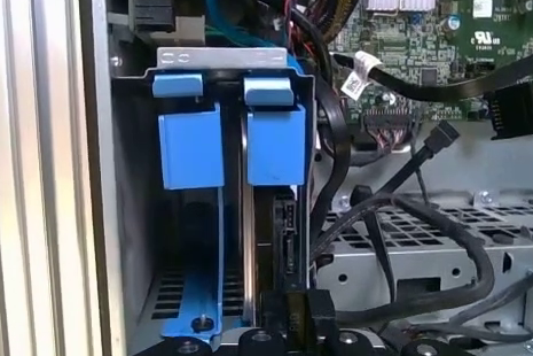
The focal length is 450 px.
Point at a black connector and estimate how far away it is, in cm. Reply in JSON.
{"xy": [520, 107], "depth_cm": 11.9}
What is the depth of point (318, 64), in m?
0.219
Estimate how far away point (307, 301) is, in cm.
14.9
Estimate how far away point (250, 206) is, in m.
0.168
